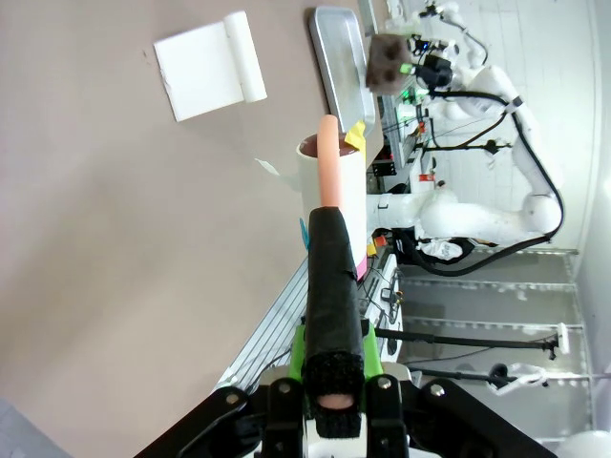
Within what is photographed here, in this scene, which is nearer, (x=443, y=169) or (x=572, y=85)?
(x=572, y=85)

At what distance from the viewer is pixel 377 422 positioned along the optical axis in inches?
3.09

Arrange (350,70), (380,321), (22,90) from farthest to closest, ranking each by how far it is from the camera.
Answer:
(380,321)
(350,70)
(22,90)

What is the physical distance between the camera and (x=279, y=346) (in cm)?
59.2

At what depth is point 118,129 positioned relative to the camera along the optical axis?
0.313m

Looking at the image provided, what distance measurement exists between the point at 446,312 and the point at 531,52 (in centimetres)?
286.3

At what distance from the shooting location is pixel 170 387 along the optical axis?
379 millimetres

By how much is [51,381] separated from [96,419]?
0.237 ft

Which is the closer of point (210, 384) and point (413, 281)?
point (210, 384)

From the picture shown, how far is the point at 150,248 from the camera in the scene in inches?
14.16

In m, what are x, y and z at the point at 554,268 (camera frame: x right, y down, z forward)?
(2.993, 0.414, 3.400)

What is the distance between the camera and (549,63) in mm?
2520

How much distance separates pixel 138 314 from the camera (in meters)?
0.345

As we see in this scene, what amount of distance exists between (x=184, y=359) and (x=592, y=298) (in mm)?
3877

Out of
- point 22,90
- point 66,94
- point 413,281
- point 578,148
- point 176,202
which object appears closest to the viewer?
point 22,90

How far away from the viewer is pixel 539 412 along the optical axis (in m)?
2.170

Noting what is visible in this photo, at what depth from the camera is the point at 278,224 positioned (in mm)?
591

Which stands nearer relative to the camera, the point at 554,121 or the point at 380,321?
the point at 380,321

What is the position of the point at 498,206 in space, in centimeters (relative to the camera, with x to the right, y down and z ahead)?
(223.7, -31.9, 357.0)

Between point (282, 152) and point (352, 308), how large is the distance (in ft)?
1.679

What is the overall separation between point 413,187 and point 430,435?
2226 mm

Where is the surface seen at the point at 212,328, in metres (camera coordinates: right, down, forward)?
(-0.127, 0.130, 0.452)

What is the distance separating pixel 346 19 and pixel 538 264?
13.011ft
